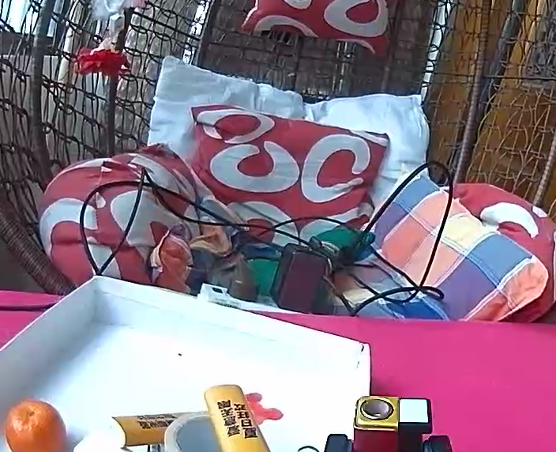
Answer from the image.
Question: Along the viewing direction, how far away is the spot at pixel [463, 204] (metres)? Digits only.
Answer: 0.68

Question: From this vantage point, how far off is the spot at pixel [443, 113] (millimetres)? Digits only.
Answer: 987

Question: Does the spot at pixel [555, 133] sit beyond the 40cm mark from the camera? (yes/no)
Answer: Yes.

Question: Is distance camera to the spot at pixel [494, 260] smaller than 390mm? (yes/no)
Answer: No.

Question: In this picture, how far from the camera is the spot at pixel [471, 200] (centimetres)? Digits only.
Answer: 68

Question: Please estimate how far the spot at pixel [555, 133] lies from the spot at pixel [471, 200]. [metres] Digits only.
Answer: 0.26

